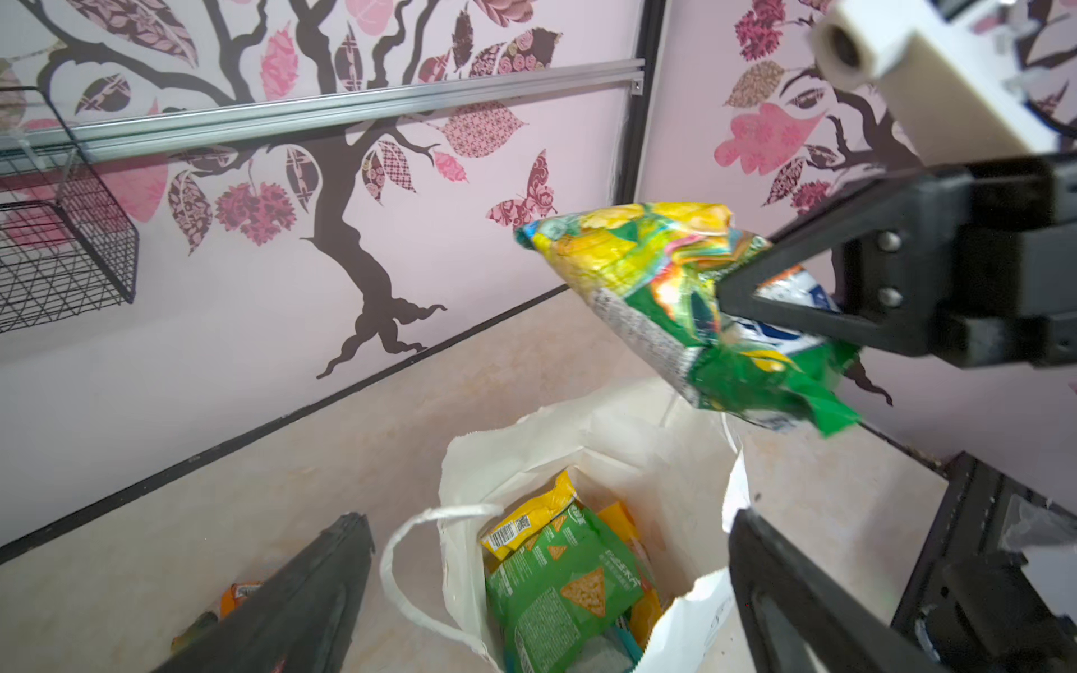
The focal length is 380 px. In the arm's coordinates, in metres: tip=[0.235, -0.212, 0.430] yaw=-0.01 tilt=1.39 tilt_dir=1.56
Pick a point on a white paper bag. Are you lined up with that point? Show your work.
White paper bag: at (652, 447)
Going straight down, the gripper lands: below the picture
Offset right in the picture ≈ 0.123 m
Offset up in the picture ≈ 0.196 m
Picture right, in the arm's axes = (cos(yaw), sin(yaw)) = (cos(-0.01), sin(-0.01)) = (1.000, -0.010)
Picture up, in the arm's axes = (-sin(yaw), cos(yaw)) = (0.010, 1.000)
Move = offset right · picture right + offset up · picture up = 0.123 · (1.000, -0.010) + 0.196 · (0.010, 1.000) = (0.125, 0.195) m
Goal = tip + move = (0.235, -0.212) + (0.125, 0.195) = (0.360, -0.017) m
Distance to move = √(0.125² + 0.195²) = 0.232 m
Lined up (within 0.02 m)? 0.232 ≥ 0.02, so no
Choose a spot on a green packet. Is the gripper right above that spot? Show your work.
Green packet: at (570, 580)
Going straight down, the gripper lands: below the picture
Offset right in the picture ≈ 0.034 m
Offset up in the picture ≈ 0.100 m
Picture right, in the arm's axes = (cos(yaw), sin(yaw)) = (cos(-0.01), sin(-0.01)) = (1.000, -0.010)
Picture up, in the arm's axes = (-sin(yaw), cos(yaw)) = (0.010, 1.000)
Move = offset right · picture right + offset up · picture up = 0.034 · (1.000, -0.010) + 0.100 · (0.010, 1.000) = (0.035, 0.100) m
Goal = tip + move = (0.235, -0.212) + (0.035, 0.100) = (0.270, -0.112) m
Distance to move = √(0.035² + 0.100²) = 0.106 m
Lined up (within 0.02 m)? 0.106 ≥ 0.02, so no
